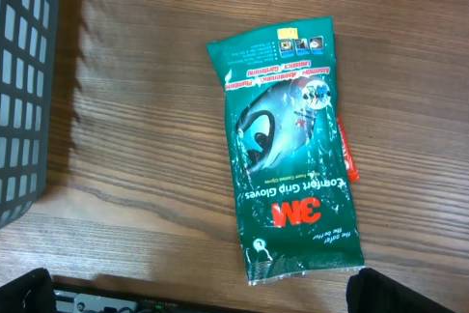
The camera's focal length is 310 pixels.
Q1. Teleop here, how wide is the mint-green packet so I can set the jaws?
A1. I'd estimate 4.9in.

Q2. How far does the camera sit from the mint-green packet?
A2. It's about 13.4in away.

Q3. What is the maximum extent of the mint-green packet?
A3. It's 11.1in long.

